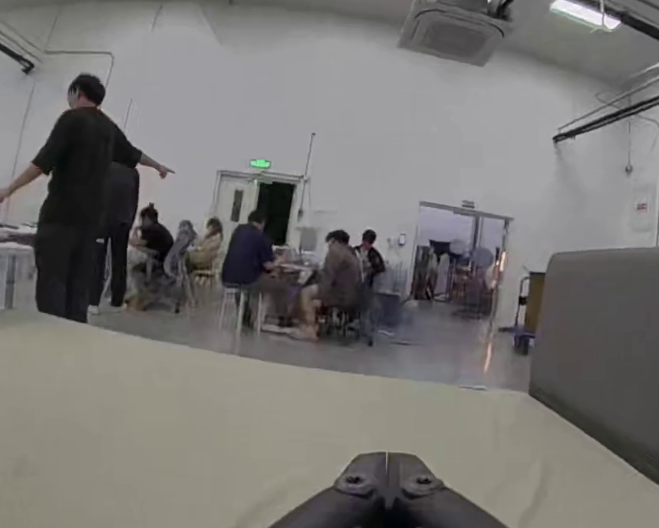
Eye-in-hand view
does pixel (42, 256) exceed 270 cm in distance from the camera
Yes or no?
No
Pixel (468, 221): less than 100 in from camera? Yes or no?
No
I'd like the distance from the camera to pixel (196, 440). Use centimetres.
74.2 cm
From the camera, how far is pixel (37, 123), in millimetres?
7121 mm
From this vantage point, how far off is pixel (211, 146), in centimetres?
721.3 cm
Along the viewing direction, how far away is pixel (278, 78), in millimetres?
7226 mm
